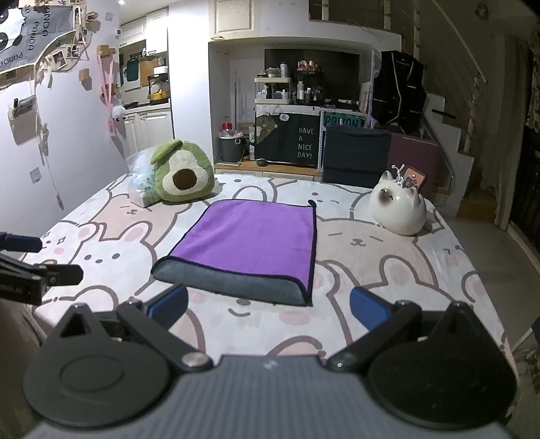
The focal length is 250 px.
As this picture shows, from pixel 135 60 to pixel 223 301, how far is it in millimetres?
3355

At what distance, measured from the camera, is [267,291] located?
1.327ft

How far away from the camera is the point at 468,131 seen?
166.4 cm

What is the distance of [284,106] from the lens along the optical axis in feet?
6.775

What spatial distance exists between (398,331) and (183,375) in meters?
0.063

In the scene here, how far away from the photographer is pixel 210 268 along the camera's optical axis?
1.447ft

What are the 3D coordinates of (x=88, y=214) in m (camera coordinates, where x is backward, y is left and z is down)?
(-0.643, 0.574, -0.048)

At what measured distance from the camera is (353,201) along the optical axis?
0.707 metres

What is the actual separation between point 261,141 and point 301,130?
1.329ft

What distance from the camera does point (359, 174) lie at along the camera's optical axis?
1.354 m

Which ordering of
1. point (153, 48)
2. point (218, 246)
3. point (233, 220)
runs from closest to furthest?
point (218, 246), point (233, 220), point (153, 48)

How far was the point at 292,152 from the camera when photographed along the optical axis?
2.284 meters

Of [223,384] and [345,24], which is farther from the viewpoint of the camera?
[345,24]

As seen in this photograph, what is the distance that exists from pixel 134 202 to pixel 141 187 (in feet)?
0.213

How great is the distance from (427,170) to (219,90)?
2.057 m

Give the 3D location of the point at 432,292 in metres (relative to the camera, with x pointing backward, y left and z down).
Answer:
(-0.402, -0.314, 0.122)

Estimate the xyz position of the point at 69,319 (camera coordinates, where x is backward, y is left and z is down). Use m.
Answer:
(-0.064, 0.071, 0.032)

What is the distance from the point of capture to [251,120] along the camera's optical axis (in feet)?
8.301

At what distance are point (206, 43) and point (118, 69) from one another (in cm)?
112.3

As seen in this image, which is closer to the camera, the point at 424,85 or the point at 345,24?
the point at 345,24

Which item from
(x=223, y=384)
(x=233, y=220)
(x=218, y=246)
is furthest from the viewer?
(x=233, y=220)

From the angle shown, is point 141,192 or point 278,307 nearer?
point 278,307

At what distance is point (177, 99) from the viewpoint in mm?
2082
